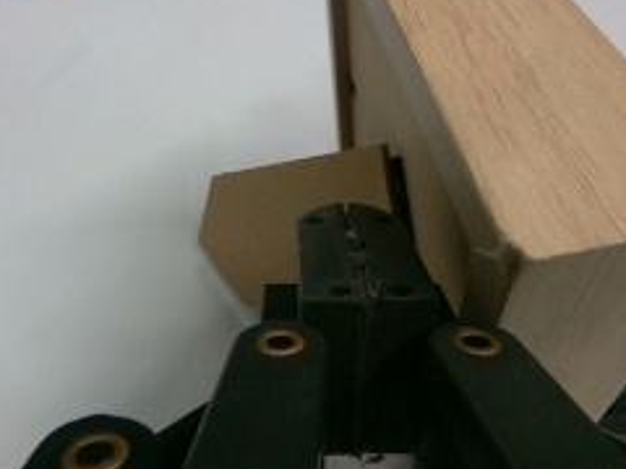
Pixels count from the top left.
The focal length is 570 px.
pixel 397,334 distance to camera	8.0 cm
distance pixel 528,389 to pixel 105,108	21.8 cm
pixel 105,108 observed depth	23.7 cm
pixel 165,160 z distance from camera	22.2 cm
